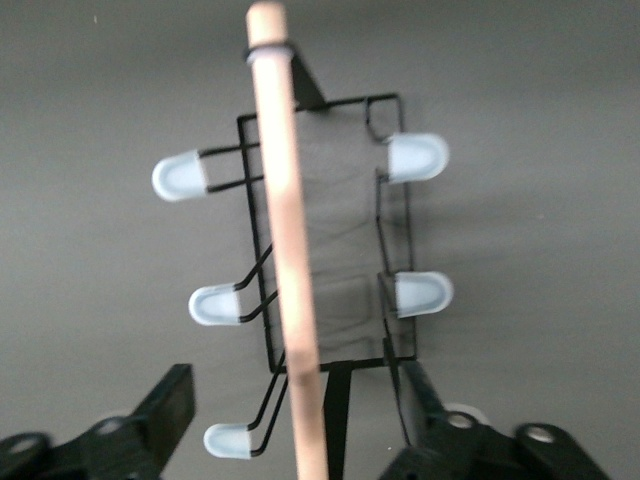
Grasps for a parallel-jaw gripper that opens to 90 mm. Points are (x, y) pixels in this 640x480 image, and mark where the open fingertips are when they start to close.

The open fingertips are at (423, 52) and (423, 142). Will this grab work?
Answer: No

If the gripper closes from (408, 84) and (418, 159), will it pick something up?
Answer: No

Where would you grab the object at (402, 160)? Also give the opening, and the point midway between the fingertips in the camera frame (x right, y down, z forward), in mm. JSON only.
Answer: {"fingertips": [[409, 118], [409, 200]], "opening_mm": 41, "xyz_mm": [44, -42, 196]}

